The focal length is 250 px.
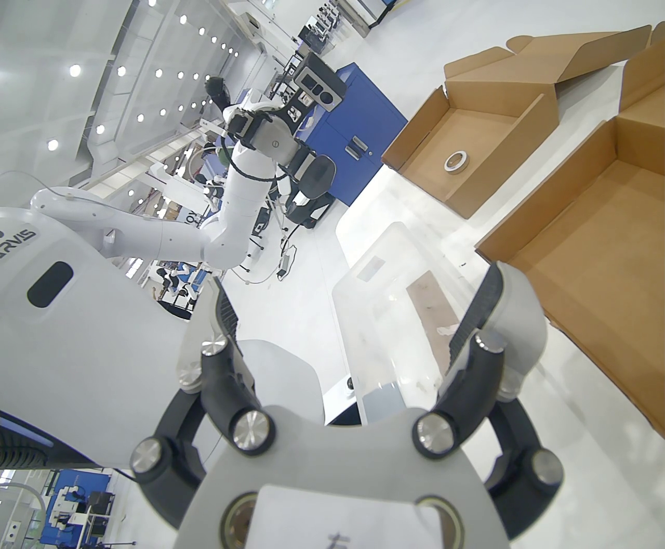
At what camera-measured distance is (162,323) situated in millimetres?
369

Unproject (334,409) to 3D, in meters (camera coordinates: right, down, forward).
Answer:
(-0.029, 0.572, 0.954)

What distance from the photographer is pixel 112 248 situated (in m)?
0.451

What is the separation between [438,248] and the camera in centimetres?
46.8

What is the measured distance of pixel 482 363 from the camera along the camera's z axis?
0.071 metres

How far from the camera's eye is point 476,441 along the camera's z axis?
0.294 m

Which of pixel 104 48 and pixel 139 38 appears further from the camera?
pixel 139 38

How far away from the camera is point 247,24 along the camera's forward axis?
5278mm

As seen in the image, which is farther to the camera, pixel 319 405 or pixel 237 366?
pixel 319 405

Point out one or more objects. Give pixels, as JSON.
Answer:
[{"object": "white ring", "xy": [457, 160]}, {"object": "clear plastic tray", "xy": [386, 251]}]

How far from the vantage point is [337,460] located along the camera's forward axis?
0.179 feet

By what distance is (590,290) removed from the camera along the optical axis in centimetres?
27.2

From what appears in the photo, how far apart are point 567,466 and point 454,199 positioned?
36.0cm

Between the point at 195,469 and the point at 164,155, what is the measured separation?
7465 mm

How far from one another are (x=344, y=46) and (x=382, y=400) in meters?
6.068

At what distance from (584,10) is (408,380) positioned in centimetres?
244.2

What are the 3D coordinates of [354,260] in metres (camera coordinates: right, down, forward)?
(0.034, -0.004, 0.636)

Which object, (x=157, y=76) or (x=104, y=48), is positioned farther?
(x=157, y=76)
